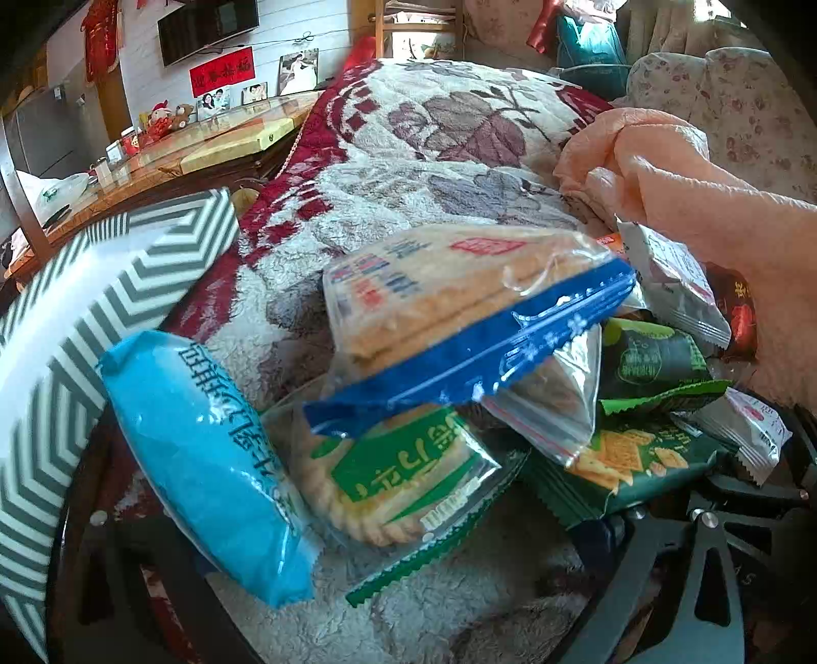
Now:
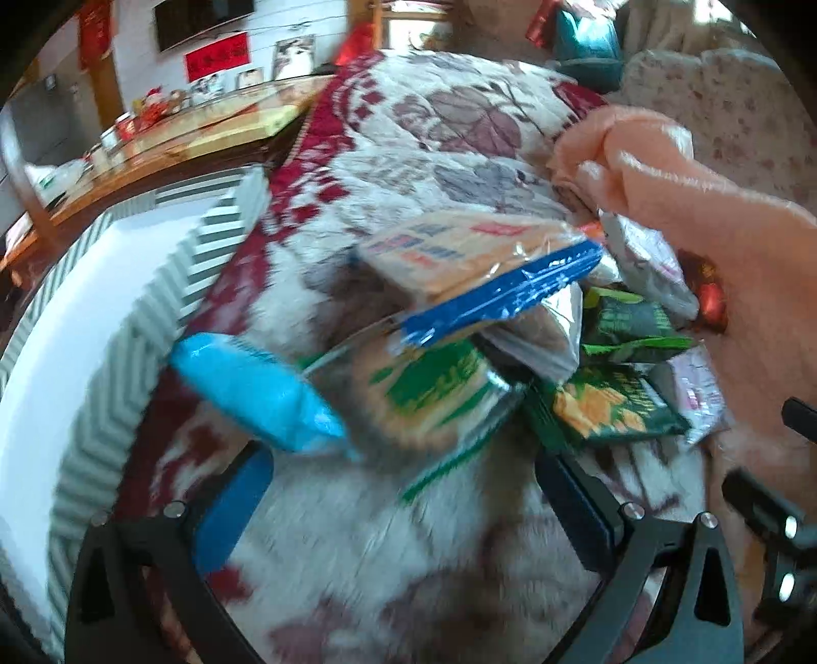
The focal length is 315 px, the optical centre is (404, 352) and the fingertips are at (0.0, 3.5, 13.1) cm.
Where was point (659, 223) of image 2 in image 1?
[682, 234]
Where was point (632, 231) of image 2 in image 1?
[657, 244]
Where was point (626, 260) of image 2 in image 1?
[652, 279]
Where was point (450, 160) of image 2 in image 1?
[447, 170]
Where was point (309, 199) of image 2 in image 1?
[288, 216]
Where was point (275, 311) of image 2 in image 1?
[228, 350]
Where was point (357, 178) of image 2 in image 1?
[343, 191]
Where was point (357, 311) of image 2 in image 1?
[316, 353]
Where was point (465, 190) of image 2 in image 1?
[463, 201]
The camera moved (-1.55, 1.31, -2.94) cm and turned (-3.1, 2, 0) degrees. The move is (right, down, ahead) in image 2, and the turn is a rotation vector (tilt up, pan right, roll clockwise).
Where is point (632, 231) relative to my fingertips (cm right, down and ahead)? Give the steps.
In image 1: (657, 244)
Lens distortion: too large to triangulate
Depth ≈ 13.8 cm
Right of the camera ≈ 13.4 cm
Down from the camera ≈ -7.1 cm
From the fingertips = (right, down, depth) − fingertips = (13.4, -7.1, 13.8) − (0.0, 3.5, 13.1) = (13.4, -10.6, 0.7) cm
Between the fingers? no
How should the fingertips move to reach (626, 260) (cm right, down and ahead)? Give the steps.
In image 1: (652, 279)
Lens distortion: too large to triangulate
Depth ≈ 14.0 cm
Right of the camera ≈ 12.6 cm
Down from the camera ≈ -5.2 cm
From the fingertips = (right, down, depth) − fingertips = (12.6, -5.2, 14.0) − (0.0, 3.5, 13.1) = (12.6, -8.7, 0.9) cm
Between the fingers? no
